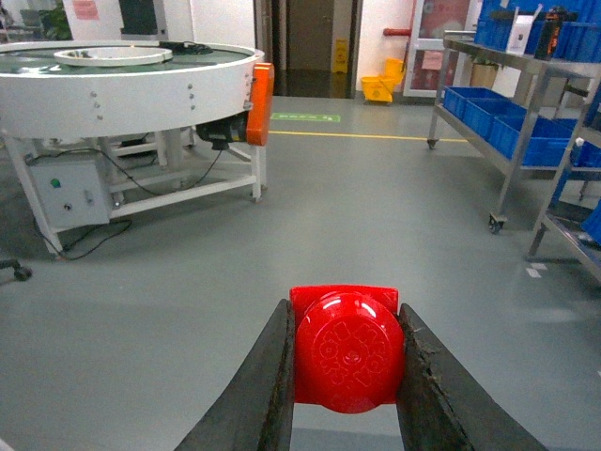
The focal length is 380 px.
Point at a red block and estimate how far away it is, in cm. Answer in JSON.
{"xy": [348, 352], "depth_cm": 8.3}
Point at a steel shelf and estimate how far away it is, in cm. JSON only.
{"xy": [487, 142], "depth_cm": 236.4}
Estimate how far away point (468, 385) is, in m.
0.07
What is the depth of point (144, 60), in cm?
203.0
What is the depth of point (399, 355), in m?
0.09
